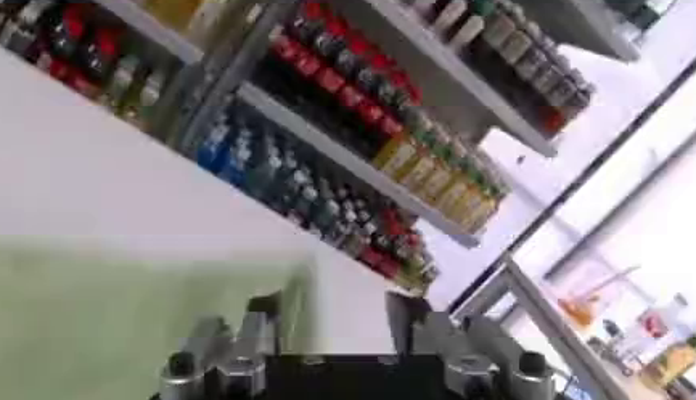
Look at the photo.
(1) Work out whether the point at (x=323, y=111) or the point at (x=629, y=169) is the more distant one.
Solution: point at (x=629, y=169)
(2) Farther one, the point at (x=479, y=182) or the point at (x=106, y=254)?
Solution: point at (x=479, y=182)
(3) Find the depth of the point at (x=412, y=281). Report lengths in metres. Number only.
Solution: 1.67
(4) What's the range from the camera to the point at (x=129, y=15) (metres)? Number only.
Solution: 1.08
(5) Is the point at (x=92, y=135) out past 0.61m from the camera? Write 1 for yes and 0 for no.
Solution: 0
